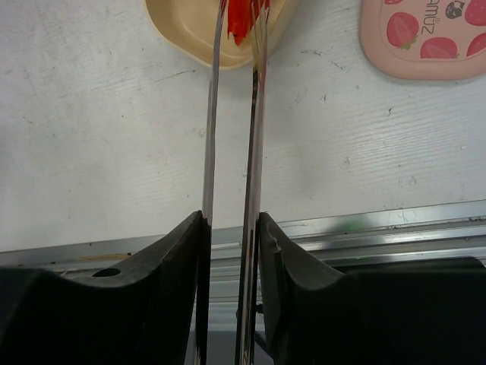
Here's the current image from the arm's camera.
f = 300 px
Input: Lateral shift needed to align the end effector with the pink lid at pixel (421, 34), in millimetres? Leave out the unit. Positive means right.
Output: 128
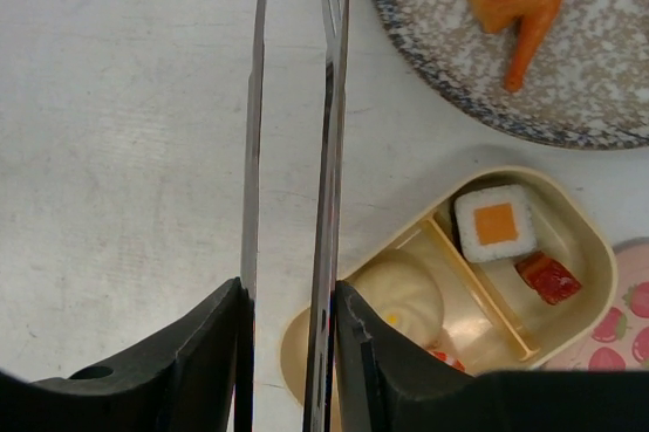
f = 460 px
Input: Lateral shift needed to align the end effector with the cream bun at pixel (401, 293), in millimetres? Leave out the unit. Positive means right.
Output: 59
